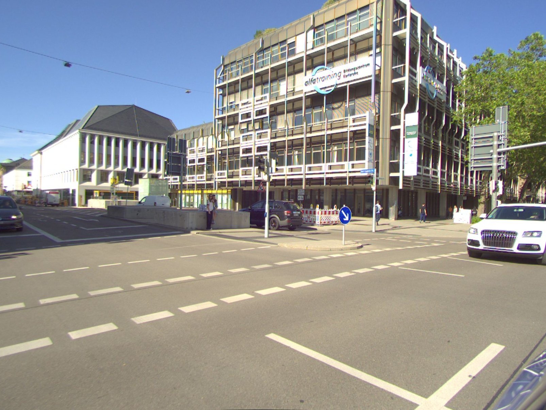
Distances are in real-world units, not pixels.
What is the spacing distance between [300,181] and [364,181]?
749 centimetres

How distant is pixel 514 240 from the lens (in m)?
8.82

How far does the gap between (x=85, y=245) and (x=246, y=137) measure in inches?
1280

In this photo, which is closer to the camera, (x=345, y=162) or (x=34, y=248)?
(x=34, y=248)

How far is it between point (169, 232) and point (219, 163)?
36626mm

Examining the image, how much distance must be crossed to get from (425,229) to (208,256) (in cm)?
1674

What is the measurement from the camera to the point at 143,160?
6979 centimetres

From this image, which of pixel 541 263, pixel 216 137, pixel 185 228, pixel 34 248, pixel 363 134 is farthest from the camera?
pixel 216 137

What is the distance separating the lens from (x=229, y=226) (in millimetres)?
17244

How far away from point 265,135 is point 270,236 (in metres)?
27.3

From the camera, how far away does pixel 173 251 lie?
986cm

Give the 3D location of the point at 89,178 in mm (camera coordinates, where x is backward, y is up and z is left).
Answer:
(-60043, 4530, 33062)

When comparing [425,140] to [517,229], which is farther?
[425,140]

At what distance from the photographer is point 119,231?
15354 millimetres

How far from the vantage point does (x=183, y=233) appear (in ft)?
47.5

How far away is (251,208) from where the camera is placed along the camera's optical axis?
67.2 ft

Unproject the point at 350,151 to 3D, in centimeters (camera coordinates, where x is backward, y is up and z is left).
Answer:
(-3114, 473, -703)

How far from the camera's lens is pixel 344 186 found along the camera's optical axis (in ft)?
124

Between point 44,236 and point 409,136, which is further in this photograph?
point 409,136

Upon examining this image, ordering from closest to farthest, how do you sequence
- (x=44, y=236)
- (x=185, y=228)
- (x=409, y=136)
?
(x=44, y=236)
(x=185, y=228)
(x=409, y=136)

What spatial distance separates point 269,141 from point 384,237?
2392cm

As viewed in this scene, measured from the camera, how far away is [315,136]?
34895 millimetres

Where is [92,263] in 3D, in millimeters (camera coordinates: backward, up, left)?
(-7949, -1331, 4291)
